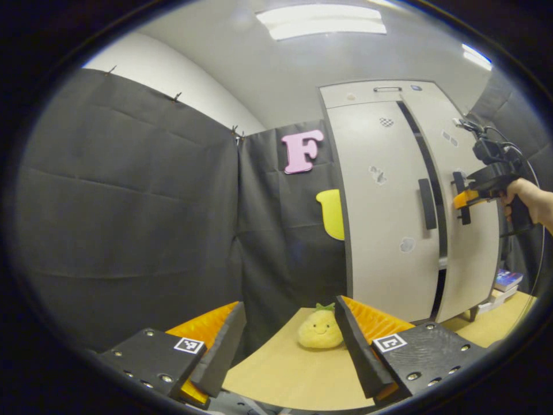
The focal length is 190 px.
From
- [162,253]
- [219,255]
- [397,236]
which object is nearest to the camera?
[397,236]

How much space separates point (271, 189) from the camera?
125.9 centimetres

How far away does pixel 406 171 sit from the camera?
0.429 meters

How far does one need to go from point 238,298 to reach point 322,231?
0.750 metres

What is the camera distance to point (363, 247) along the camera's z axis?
0.467 meters

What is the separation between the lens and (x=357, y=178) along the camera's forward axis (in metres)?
0.498

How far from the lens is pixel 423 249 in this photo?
381mm

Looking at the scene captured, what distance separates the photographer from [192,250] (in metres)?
0.857

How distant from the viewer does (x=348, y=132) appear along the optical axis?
1.722 ft

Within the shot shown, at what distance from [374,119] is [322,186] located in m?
0.699

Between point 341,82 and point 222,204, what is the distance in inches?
40.02

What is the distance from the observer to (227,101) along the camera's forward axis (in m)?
1.961

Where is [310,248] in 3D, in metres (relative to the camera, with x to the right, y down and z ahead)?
(0.211, 0.296, 1.122)

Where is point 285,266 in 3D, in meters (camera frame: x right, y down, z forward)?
(0.056, 0.444, 1.162)

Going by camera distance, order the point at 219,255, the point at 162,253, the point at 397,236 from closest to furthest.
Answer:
the point at 397,236 < the point at 162,253 < the point at 219,255

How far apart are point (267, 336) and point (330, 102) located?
66.74 inches

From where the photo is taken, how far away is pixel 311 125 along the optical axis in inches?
51.46

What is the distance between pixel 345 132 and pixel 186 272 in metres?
0.963

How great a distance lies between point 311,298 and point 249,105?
2.933 meters

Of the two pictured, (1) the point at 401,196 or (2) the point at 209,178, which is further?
(2) the point at 209,178

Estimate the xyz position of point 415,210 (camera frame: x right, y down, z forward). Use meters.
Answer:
(0.383, 0.008, 0.407)

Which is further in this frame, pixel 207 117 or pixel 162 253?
pixel 207 117

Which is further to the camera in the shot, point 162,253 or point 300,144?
point 300,144
